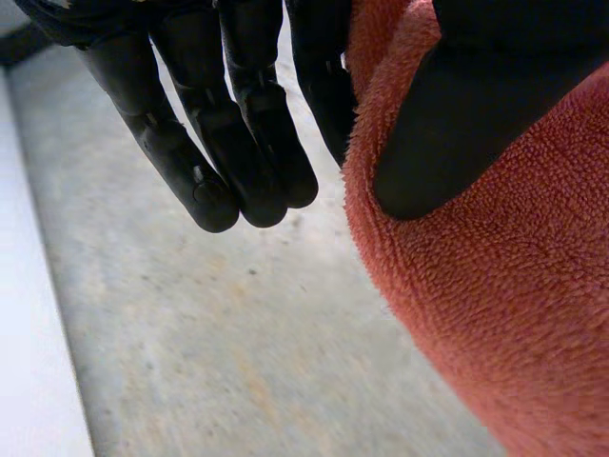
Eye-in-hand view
What's the z-distance of the spot at pixel x=424, y=375 from the camera? In metres, please. A rough figure will do.

0.43

